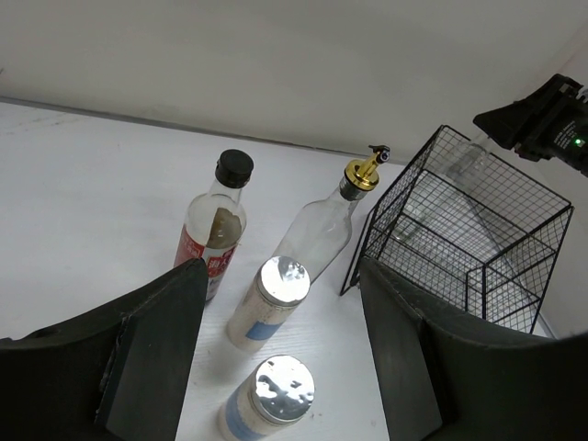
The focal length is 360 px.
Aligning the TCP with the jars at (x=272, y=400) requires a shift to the left.
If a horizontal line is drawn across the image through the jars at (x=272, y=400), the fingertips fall above it.
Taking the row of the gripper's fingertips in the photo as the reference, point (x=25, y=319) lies below it.
